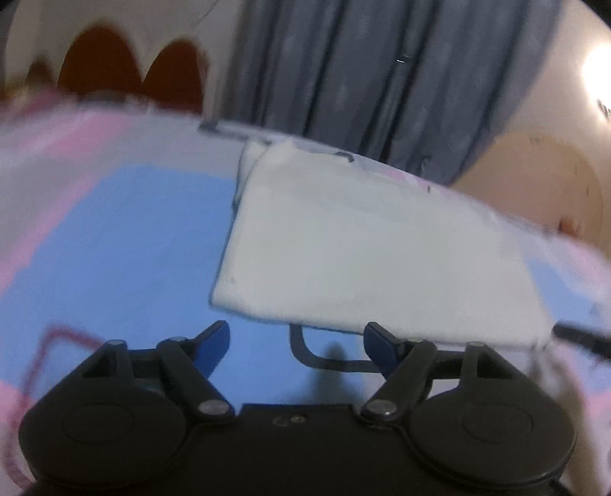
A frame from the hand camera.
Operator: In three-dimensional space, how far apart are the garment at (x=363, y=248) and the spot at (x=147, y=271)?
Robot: Roughly 177 mm in a straight line.
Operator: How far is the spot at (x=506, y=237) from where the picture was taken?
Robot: It's 367 mm away.
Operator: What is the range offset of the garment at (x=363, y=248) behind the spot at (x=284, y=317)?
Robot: 71 mm farther.
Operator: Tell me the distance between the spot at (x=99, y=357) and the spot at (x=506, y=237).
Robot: Somewhere around 503 mm.
